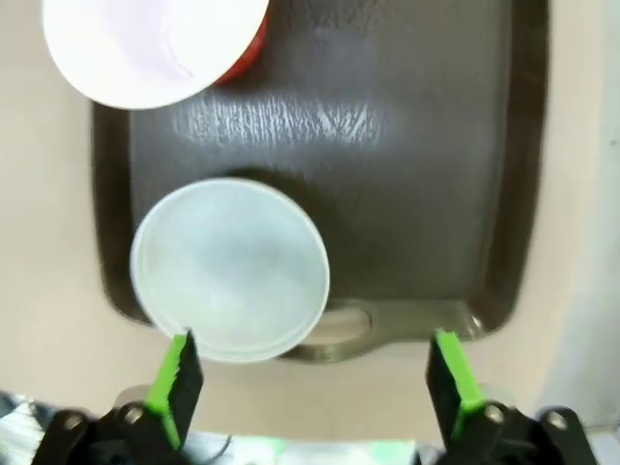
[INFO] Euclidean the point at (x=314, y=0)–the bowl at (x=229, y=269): 0.18 metres.
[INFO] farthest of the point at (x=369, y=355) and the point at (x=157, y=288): The point at (x=369, y=355).
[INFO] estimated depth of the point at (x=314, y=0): 0.23 metres.
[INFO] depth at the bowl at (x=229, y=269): 0.27 metres.
